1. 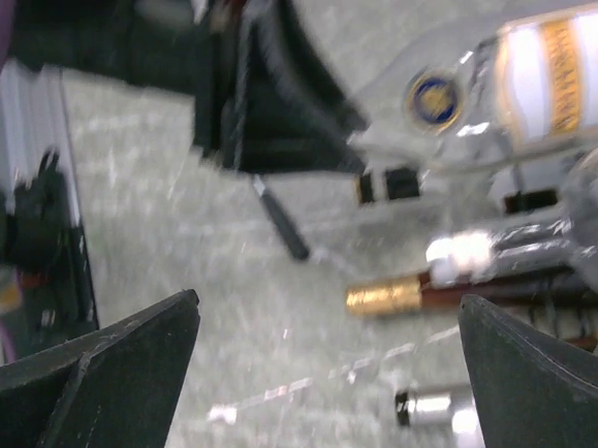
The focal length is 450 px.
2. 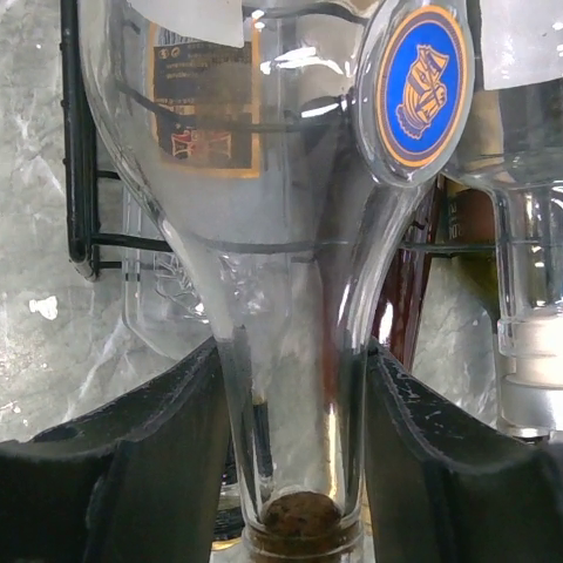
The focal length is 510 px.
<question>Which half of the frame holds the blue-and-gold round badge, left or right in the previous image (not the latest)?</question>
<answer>Right.</answer>
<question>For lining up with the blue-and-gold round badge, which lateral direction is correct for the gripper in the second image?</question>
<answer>Right.</answer>
